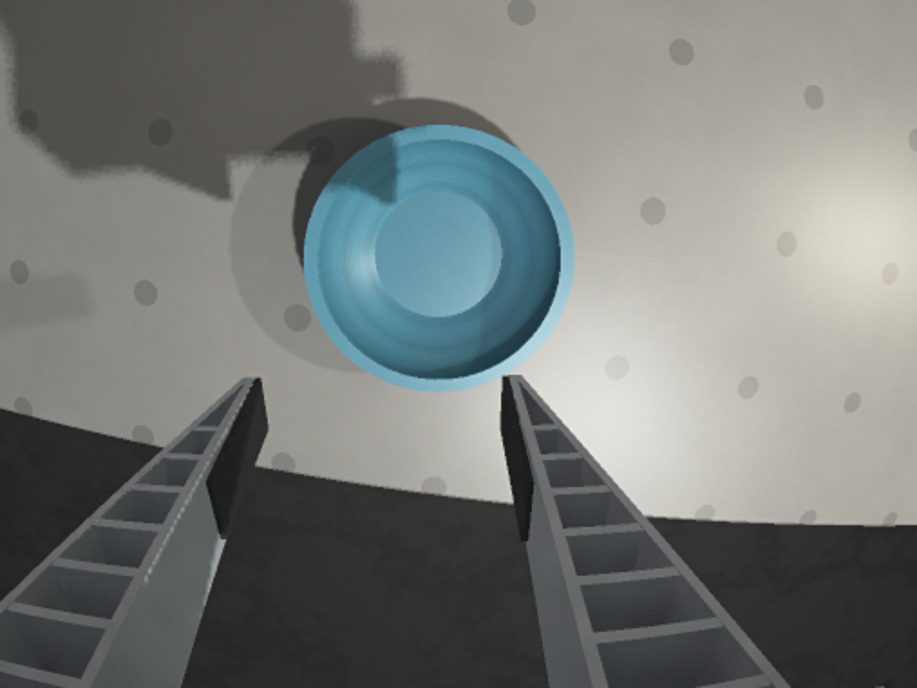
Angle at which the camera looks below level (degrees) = 73 deg
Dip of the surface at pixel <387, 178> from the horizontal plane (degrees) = 40 deg
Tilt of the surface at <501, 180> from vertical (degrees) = 47 deg
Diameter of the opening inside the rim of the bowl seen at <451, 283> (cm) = 7.5 centimeters
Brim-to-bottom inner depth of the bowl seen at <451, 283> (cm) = 1.6 centimeters
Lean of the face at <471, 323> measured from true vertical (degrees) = 56 deg
